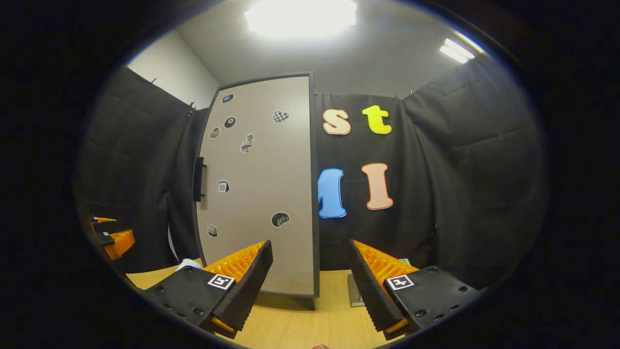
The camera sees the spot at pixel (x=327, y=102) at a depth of 102.3 centimetres.
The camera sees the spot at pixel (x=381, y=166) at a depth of 89.0 centimetres.
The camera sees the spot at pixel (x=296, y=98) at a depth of 42.1 centimetres.
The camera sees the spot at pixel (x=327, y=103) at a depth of 102.0 centimetres.
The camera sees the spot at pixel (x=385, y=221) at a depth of 84.3 centimetres.
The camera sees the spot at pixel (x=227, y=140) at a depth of 41.3 centimetres.
